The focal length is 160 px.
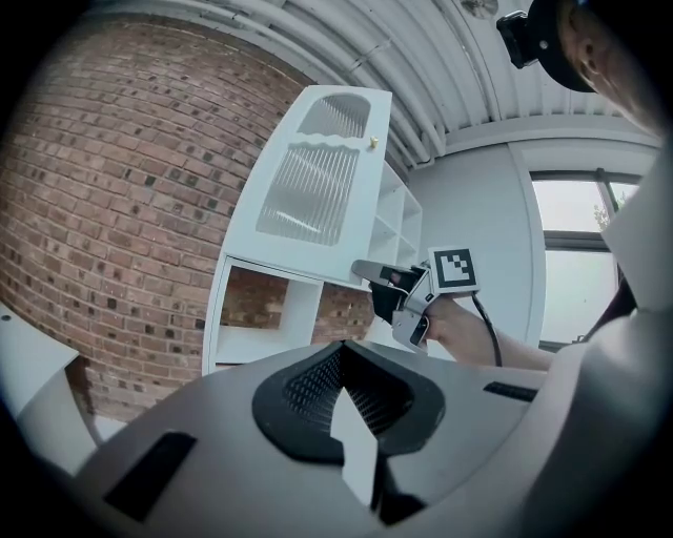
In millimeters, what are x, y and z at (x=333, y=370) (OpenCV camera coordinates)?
(-3, 67, 91)

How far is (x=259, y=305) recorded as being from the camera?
2.094 feet

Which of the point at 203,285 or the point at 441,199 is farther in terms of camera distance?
the point at 441,199

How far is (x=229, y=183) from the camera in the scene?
20.71 inches

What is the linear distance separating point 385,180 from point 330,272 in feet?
2.62

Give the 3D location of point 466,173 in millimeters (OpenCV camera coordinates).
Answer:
(1152, -835, 1069)

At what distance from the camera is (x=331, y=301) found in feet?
2.95

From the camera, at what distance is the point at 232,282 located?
0.56 m

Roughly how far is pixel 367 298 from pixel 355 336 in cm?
27.9

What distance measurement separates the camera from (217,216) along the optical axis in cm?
51.1

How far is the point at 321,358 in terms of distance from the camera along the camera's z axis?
0.269 feet

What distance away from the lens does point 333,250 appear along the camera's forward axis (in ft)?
0.88

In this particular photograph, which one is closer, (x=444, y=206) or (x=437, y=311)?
(x=437, y=311)

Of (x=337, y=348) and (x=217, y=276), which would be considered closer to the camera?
(x=337, y=348)

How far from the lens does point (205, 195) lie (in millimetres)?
473

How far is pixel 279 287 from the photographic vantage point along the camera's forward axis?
2.280ft

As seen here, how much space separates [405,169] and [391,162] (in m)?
0.30

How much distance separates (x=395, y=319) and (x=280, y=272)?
1.047 feet

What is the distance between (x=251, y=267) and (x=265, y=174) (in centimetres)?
22.2

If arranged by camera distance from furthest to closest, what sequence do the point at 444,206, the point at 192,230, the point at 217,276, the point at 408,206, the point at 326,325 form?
the point at 444,206
the point at 408,206
the point at 326,325
the point at 192,230
the point at 217,276

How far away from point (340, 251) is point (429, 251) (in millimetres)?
140

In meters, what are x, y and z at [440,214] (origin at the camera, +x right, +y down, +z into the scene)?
(0.878, -0.446, 1.191)

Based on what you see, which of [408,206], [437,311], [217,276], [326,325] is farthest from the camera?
[408,206]
